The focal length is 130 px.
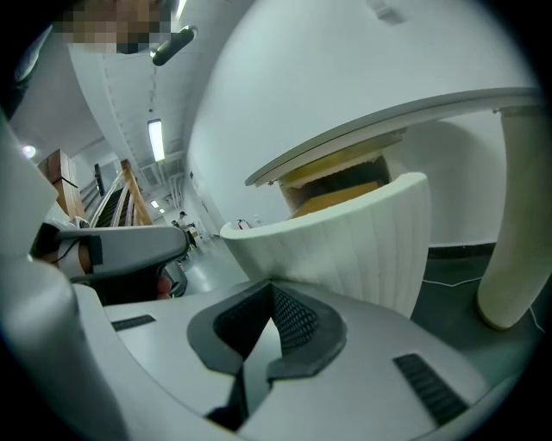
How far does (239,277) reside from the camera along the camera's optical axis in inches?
56.05

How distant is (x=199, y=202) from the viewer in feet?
11.503

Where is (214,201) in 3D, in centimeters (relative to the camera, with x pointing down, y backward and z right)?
(-33.8, -256.0, -127.5)

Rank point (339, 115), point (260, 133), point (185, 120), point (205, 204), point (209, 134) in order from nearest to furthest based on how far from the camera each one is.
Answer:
1. point (339, 115)
2. point (260, 133)
3. point (209, 134)
4. point (185, 120)
5. point (205, 204)

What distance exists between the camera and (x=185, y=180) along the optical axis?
11.844 ft

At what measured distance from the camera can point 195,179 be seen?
2.804m

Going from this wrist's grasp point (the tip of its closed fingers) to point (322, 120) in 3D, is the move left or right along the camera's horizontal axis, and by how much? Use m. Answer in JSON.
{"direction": "right", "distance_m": 0.265}

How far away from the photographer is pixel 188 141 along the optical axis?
2.104 meters

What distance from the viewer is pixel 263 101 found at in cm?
76.1

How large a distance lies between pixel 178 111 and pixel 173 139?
876 mm

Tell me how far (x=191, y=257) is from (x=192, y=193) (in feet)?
6.277

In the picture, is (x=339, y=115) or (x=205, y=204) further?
(x=205, y=204)

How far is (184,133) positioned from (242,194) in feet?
7.025

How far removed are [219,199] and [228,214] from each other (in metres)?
0.326

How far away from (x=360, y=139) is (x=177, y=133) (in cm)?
334.3

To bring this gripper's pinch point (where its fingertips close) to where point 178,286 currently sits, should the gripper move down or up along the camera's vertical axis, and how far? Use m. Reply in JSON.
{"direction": "down", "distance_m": 0.814}

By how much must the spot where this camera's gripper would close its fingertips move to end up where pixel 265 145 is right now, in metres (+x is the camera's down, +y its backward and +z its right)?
(-0.646, -0.869, -0.078)

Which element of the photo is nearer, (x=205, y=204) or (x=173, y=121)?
(x=173, y=121)

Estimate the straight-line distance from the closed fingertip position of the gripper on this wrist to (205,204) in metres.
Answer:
3.534

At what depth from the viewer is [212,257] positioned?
2404 mm

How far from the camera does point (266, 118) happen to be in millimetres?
828

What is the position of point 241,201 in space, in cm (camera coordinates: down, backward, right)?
(-23.0, -171.7, -46.6)

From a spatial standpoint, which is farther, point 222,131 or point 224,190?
point 224,190

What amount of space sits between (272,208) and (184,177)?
3915mm

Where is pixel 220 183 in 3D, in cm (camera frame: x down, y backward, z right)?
(-54.7, -190.5, -85.9)

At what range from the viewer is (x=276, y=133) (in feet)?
2.773

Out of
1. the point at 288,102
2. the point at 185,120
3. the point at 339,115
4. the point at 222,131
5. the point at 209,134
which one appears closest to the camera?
the point at 339,115
